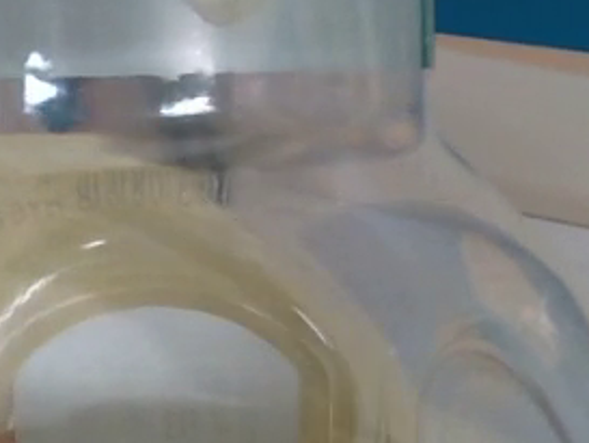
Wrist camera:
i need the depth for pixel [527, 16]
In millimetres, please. 494
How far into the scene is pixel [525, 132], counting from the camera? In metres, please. 0.556
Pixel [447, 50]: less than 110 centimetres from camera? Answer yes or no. yes
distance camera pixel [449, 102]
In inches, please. 22.0
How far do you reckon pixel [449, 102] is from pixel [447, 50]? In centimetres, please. 4.1
